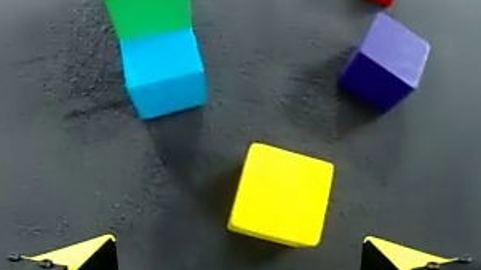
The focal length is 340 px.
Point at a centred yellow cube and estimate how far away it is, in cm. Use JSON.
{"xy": [280, 206], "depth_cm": 11.0}
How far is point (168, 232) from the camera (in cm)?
13.2
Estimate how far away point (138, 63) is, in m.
0.12
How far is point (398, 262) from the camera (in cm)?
8.0
